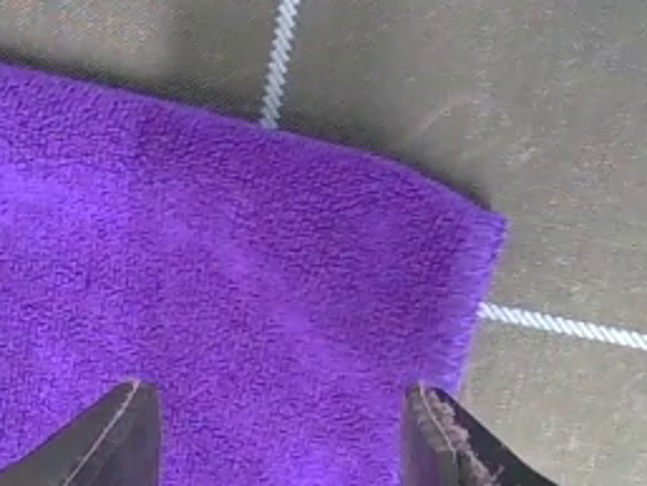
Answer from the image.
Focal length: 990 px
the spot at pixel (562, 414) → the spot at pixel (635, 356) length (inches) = 0.7
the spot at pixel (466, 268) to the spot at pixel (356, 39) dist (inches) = 1.8
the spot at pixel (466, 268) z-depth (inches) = 7.1
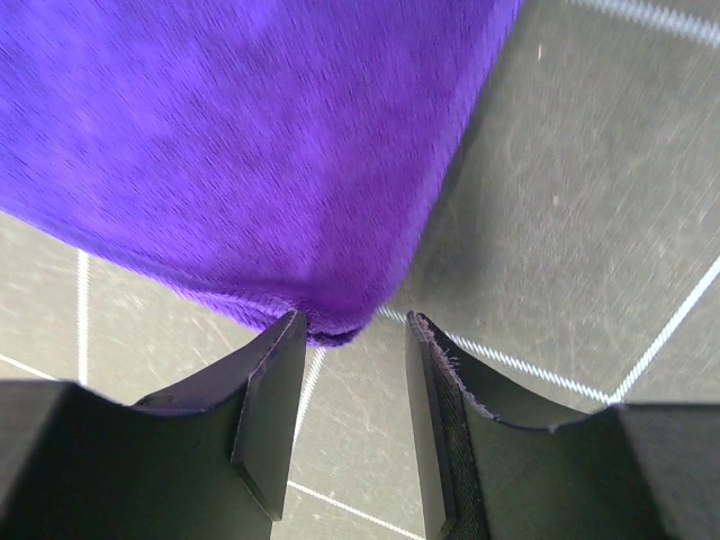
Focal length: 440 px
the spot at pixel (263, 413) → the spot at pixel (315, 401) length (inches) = 4.0
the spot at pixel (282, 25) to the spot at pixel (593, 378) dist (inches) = 6.0
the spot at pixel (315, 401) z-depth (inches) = 7.4
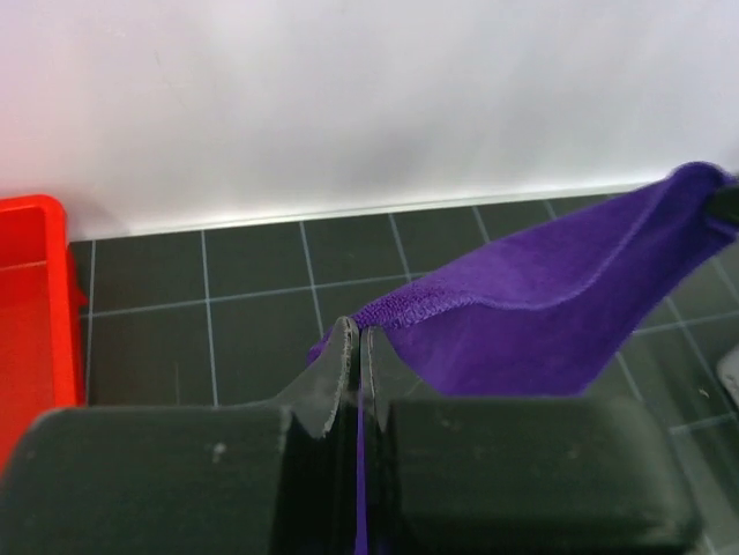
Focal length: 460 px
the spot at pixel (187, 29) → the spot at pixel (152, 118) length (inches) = 3.3
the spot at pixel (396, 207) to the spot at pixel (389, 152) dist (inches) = 3.4
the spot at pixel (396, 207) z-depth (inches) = 21.1
